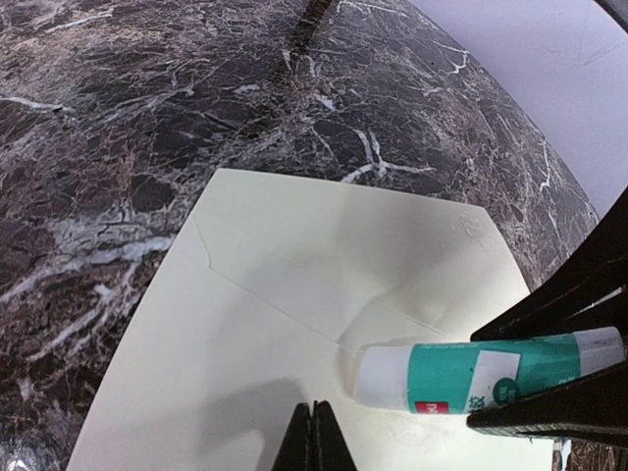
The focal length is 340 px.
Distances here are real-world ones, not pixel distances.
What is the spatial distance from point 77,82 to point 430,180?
194mm

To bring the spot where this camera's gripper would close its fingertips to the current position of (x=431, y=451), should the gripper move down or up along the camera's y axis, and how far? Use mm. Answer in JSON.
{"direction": "down", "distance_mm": 29}

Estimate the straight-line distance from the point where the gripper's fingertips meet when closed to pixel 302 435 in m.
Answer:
0.021

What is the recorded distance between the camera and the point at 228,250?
11.4cm

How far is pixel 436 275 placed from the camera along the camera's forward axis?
151 mm

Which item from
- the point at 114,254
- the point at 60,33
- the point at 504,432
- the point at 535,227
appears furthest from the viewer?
the point at 535,227

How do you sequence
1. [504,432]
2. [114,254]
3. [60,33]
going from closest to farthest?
[504,432] → [114,254] → [60,33]

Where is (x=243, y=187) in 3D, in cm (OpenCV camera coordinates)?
(-2.4, -1.9, 12.9)

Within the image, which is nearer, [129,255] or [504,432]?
[504,432]

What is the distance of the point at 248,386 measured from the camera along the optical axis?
95 mm

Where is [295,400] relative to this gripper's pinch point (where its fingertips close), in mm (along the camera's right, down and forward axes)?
(-6, -2, 6)

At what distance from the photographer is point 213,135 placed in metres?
0.136

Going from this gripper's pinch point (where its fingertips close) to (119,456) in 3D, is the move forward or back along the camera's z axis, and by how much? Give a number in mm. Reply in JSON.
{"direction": "back", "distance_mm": 23}

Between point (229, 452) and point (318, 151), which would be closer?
point (229, 452)

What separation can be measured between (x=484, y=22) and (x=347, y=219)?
0.520 metres

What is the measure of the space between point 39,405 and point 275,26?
0.244 metres

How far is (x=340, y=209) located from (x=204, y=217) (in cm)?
5.9

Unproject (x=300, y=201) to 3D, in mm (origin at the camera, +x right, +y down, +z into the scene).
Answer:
(-2, -14, 137)

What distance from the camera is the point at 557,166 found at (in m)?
0.359

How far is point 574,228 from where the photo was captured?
287 mm

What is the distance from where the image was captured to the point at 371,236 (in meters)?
0.144

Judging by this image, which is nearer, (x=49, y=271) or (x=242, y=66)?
(x=49, y=271)

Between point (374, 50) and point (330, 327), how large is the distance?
0.236 m

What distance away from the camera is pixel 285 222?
12.9cm

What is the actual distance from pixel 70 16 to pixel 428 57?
32.3cm

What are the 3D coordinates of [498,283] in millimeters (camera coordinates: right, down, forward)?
(112, 27, 173)

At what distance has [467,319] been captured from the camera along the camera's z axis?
14.7cm
